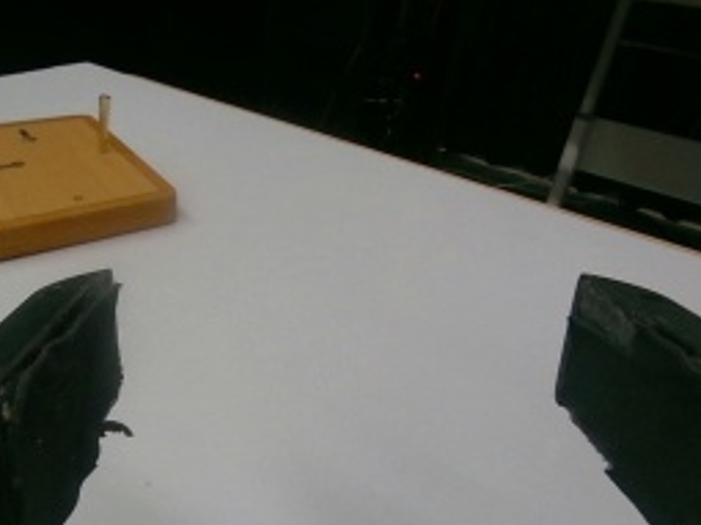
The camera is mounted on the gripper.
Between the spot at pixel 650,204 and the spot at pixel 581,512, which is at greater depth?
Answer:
the spot at pixel 650,204
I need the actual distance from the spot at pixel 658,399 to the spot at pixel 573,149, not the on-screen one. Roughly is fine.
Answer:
1.7 m
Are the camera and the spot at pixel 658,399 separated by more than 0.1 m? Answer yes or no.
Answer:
no
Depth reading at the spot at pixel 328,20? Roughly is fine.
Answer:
1.6 m
